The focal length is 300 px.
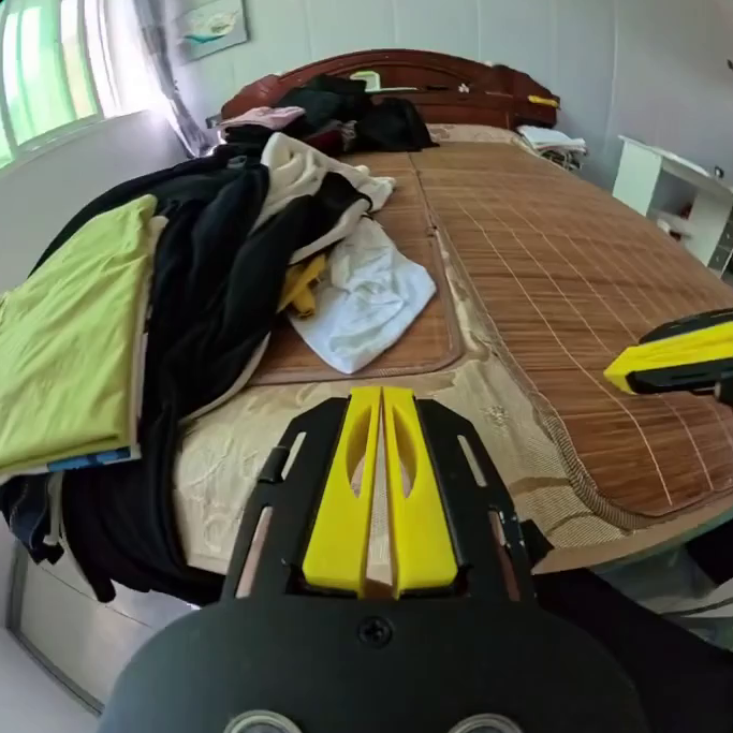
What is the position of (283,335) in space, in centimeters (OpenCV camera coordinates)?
(-9.7, -3.8, 35.1)

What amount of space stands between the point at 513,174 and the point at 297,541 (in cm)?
121.7

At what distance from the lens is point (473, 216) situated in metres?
0.577

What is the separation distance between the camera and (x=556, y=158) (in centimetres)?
140.9

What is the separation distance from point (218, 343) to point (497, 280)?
0.365m

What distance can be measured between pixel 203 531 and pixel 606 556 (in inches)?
11.76

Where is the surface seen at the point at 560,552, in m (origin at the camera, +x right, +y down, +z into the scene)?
(0.121, 0.113, 0.142)

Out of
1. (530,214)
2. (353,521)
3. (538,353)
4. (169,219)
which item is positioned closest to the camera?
(353,521)

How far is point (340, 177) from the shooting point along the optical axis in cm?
51.9

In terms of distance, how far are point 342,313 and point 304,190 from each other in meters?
0.251

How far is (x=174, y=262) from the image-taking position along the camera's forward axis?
314mm

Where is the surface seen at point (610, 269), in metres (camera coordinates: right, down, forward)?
(0.422, -0.180, 0.417)

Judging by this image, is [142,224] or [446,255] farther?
[446,255]

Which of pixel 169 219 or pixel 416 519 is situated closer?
pixel 416 519

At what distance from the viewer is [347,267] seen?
0.409m

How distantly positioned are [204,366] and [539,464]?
1.006 ft

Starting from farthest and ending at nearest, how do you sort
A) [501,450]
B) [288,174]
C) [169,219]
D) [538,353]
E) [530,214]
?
[530,214]
[288,174]
[169,219]
[538,353]
[501,450]

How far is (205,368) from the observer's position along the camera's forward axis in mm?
281

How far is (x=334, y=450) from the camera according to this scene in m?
0.090

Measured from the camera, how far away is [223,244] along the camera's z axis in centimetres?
34.0

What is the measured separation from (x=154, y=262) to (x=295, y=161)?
0.958 feet

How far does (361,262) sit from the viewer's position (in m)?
0.423
